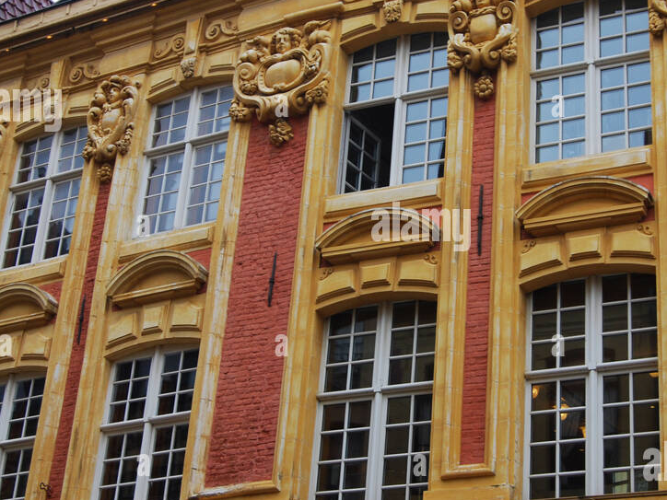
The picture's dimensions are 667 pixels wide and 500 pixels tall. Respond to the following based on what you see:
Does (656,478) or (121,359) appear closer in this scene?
(656,478)

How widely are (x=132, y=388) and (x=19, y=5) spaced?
902cm

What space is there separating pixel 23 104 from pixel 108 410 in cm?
567

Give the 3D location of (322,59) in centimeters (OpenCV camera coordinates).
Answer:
(-13, -248, 1782)

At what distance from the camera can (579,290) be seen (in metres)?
14.9

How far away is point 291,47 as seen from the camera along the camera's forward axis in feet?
59.7

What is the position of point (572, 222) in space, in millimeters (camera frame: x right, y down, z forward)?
(2628, -305, 14876)

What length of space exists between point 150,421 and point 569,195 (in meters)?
5.87

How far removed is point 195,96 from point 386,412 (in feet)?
19.8

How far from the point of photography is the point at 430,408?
15.1 meters

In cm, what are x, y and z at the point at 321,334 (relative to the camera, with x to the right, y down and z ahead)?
(-14, 100, 1619)

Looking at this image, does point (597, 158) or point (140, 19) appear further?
point (140, 19)

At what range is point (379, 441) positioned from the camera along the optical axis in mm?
15211

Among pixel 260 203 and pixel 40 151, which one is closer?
pixel 260 203

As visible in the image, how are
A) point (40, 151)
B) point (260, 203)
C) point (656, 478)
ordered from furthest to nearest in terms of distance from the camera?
point (40, 151) > point (260, 203) > point (656, 478)

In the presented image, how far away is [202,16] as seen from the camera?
19.4 m

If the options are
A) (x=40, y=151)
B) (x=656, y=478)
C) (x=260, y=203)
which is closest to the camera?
(x=656, y=478)

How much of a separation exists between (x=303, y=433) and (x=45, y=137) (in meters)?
7.38

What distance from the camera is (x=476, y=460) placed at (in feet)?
46.7

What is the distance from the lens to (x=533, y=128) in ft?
52.8

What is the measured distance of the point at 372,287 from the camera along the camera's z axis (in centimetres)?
1587

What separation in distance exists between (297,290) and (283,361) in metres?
0.88

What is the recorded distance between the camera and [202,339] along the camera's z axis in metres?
16.7
